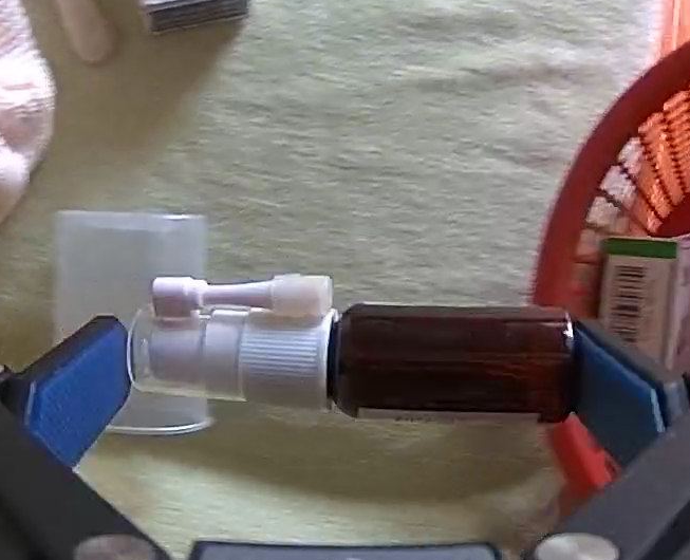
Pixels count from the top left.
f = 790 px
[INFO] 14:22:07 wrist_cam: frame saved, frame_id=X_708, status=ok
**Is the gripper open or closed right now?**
It's open just enough to hold a brown bottle lengthwise between its jaws.

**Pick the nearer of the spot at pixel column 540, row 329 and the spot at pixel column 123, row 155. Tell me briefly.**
The spot at pixel column 540, row 329, I think.

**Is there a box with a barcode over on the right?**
Yes, there is.

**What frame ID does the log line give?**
The frame ID is X_708.

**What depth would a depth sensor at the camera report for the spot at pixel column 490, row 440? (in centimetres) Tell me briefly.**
29 cm, roughly.

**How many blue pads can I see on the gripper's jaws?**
There are two blue pads.

